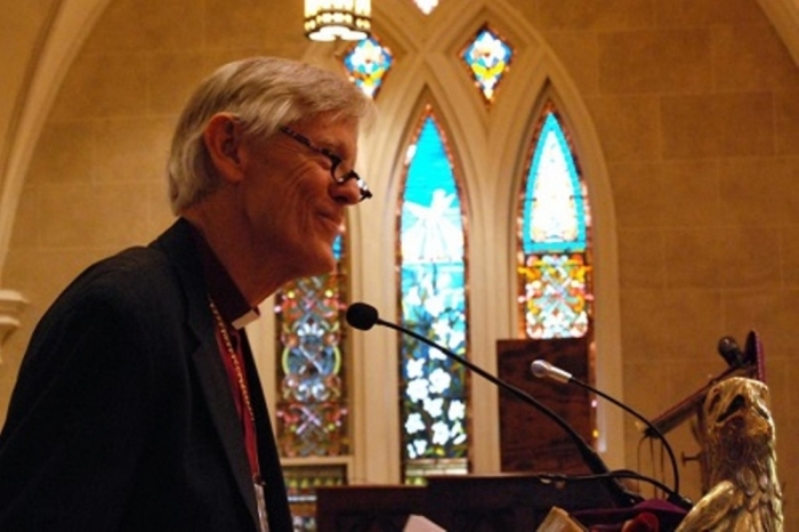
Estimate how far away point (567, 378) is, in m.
4.500
